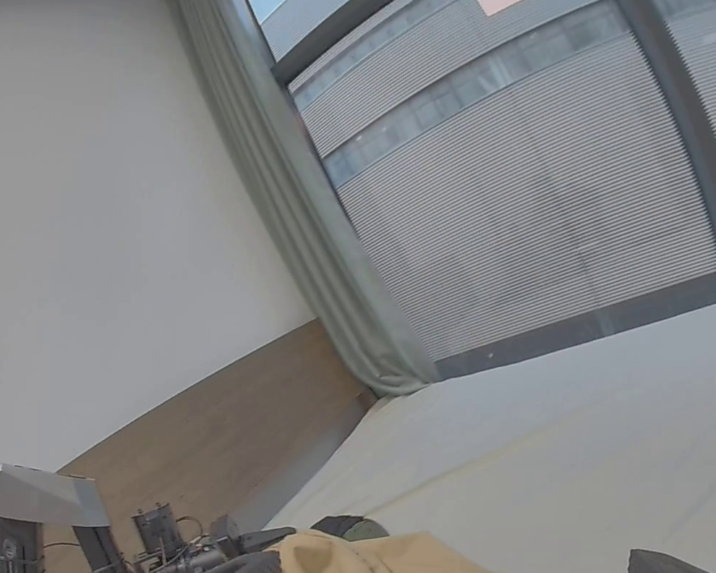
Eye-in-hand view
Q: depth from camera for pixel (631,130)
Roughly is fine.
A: 107 centimeters, roughly.
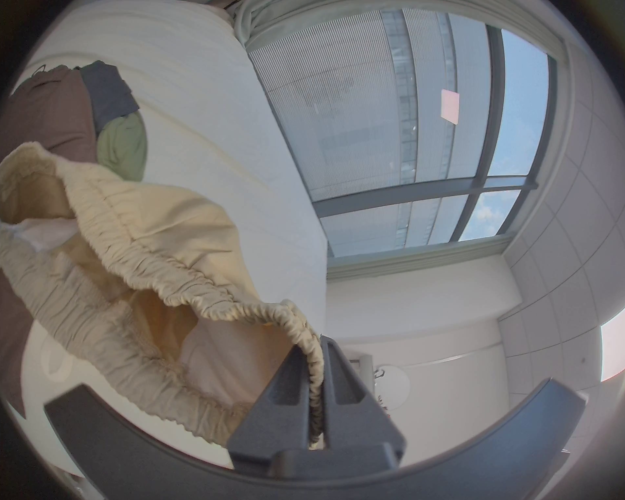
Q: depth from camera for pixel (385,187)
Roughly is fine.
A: 139 centimeters, roughly.
